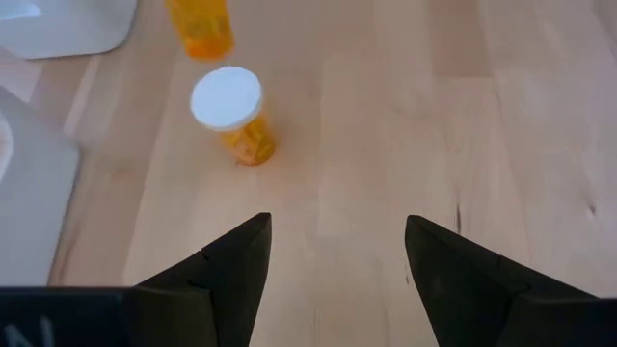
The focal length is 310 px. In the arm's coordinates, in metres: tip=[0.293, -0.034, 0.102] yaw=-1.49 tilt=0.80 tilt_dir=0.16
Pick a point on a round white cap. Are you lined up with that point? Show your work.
Round white cap: pixel (226, 97)
Going straight down, the gripper lands at: (341, 275)
Error right in the image ≈ -0.066 m
Error up in the image ≈ 0.098 m
Image right, in the arm's axes = (cos(yaw), sin(yaw)) = (cos(-1.49), sin(-1.49)) = (0.081, -0.997)
Image up, in the arm's axes = (-sin(yaw), cos(yaw)) = (0.997, 0.081)
Move = error right · image right + error up · image up = -0.066 · (0.081, -0.997) + 0.098 · (0.997, 0.081) = (0.092, 0.074) m
Goal = tip + move = (0.293, -0.034) + (0.092, 0.074) = (0.385, 0.040) m
Length of the move = √(0.092² + 0.074²) = 0.118 m
Lined up (within 0.02 m)? 0.118 ≥ 0.02, so no
